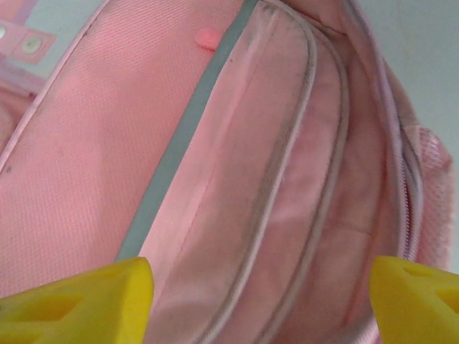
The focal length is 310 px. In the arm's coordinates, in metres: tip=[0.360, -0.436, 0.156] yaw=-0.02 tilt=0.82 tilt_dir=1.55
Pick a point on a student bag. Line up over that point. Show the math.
Student bag: pixel (80, 166)
Going straight down, the gripper lands at: (260, 276)
Offset right in the image ≈ -0.098 m
Offset up in the image ≈ 0.057 m
Image right, in the arm's axes = (cos(yaw), sin(yaw)) = (cos(-0.02), sin(-0.02)) = (1.000, -0.020)
Image up, in the arm's axes = (-sin(yaw), cos(yaw)) = (0.020, 1.000)
Move = offset right * image right + offset up * image up = -0.098 * (1.000, -0.020) + 0.057 * (0.020, 1.000) = (-0.097, 0.059) m
New position = tip + move = (0.360, -0.436) + (-0.097, 0.059) = (0.263, -0.377) m
Distance to move = sqrt((-0.097)^2 + 0.059^2) = 0.114 m
Lined up before moving (within 0.02 m)? 0.114 >= 0.02, so no
